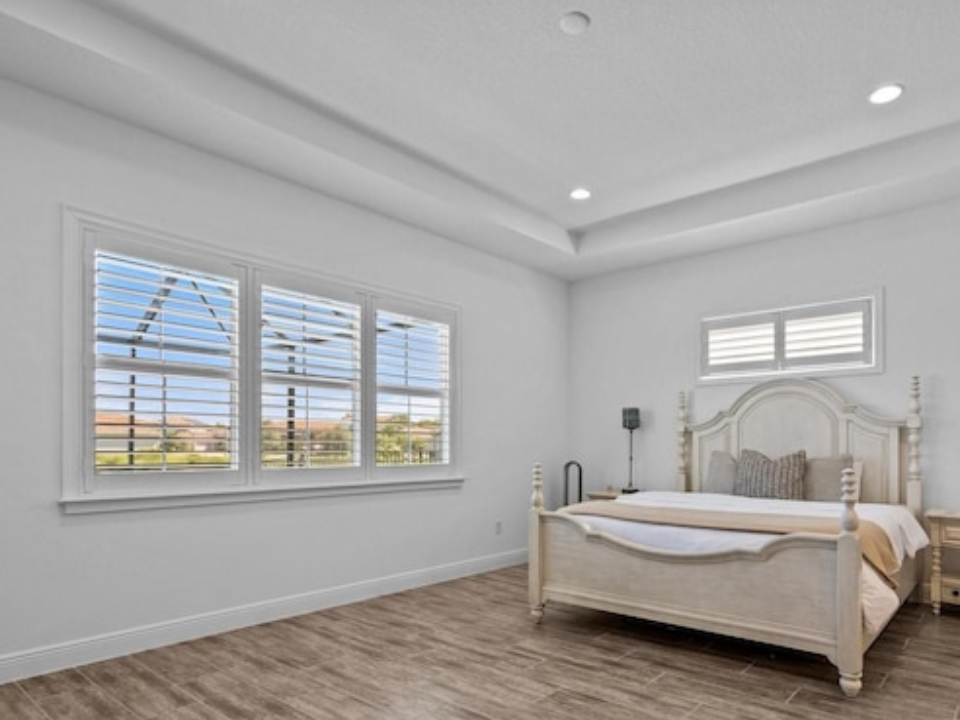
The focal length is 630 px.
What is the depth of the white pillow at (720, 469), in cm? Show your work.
Edges: (717, 450), (717, 493)
Real size ~ 33.2 cm
Size in pixels = 493 - 450 = 43 px
Depth = focal length * real size / size in pixels = 630 * 33.2 / 43 = 486.4 cm
